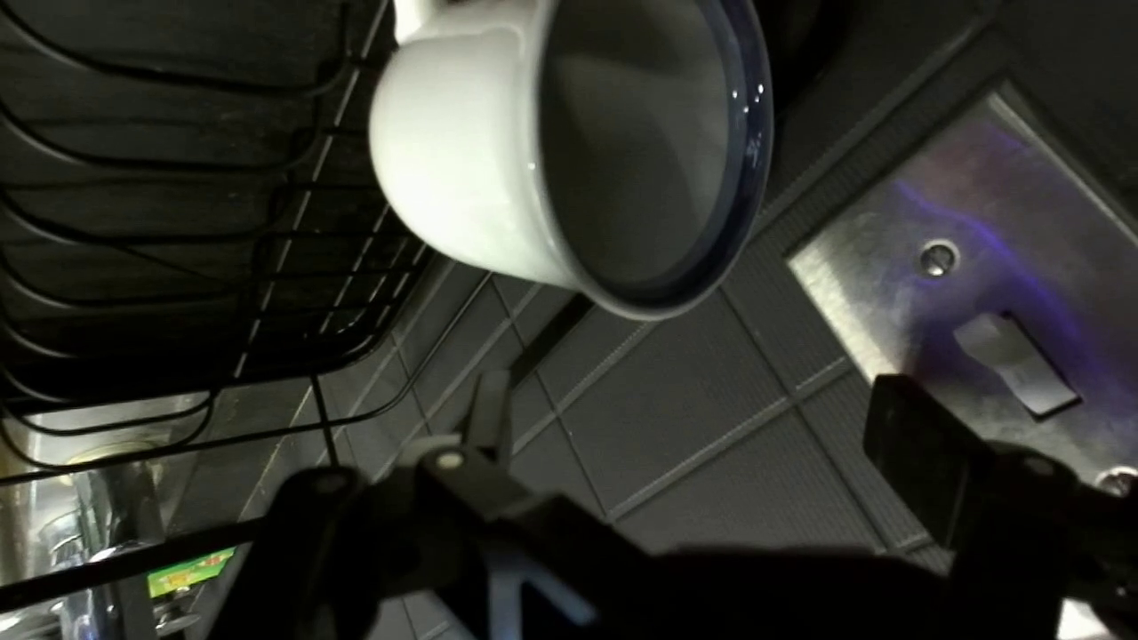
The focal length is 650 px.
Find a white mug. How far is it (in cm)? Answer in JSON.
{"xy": [470, 156], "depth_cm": 14.8}
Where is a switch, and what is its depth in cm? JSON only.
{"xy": [1016, 365], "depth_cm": 14.6}
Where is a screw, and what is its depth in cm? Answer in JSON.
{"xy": [938, 259], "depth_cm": 15.9}
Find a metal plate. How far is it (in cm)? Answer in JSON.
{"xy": [1005, 204], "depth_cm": 14.8}
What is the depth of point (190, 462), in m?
0.492
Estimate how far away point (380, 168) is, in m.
0.191
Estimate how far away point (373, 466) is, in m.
0.414
